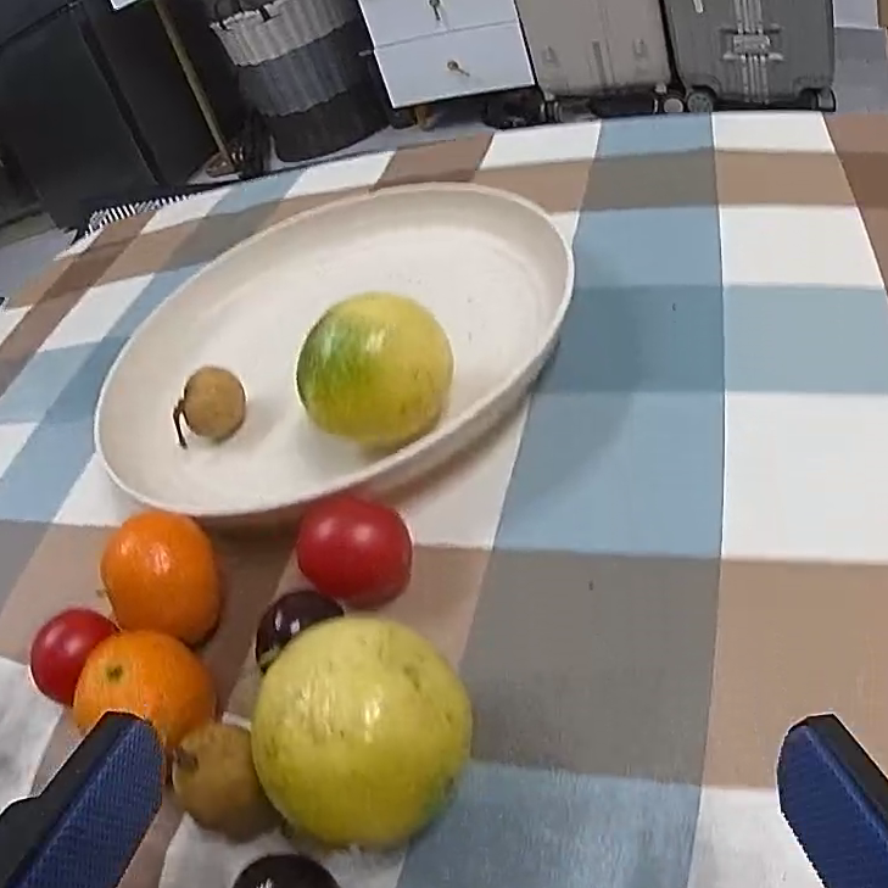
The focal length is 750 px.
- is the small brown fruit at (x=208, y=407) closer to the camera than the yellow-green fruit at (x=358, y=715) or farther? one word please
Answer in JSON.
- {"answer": "farther"}
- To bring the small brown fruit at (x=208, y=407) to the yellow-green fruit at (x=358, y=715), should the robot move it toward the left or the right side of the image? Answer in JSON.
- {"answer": "right"}
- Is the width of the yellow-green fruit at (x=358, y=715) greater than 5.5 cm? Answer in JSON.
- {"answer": false}
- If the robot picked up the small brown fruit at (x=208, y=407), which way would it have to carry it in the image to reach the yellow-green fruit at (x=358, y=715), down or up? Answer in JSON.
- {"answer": "down"}
